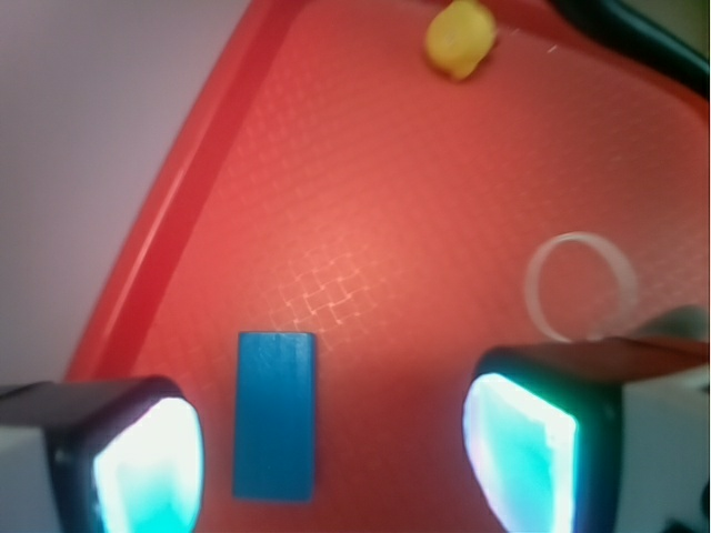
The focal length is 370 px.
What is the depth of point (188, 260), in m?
0.15
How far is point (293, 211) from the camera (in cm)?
15.7
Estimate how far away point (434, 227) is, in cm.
15.6
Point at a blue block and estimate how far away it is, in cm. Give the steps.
Position in the image: (274, 413)
Edges: (273, 500), (276, 333)
Size in the image = √((276 − 273)² + (500 − 333)²) = 167 px
Actual size ≈ 5.9 cm
Distance from the camera = focal length × actual size / size in the image = 370 × 5.9 / 167 = 13.1 cm
